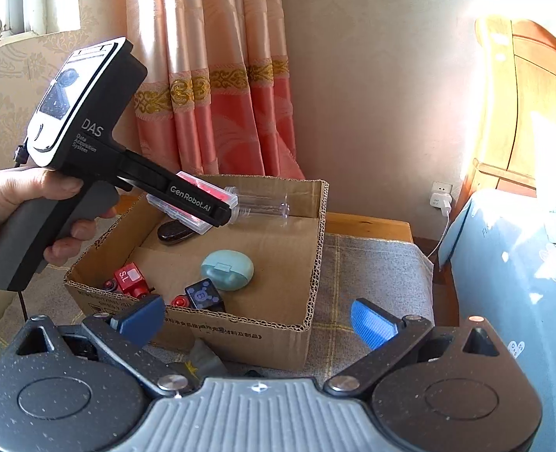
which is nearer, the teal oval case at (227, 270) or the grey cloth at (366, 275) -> The teal oval case
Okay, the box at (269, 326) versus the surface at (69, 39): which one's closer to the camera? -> The box at (269, 326)
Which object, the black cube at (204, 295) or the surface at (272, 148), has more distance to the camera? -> The surface at (272, 148)
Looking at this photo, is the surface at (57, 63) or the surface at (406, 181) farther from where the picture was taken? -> The surface at (406, 181)
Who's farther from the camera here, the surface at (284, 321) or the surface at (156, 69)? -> The surface at (156, 69)
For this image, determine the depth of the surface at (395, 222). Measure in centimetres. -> About 44.9 centimeters
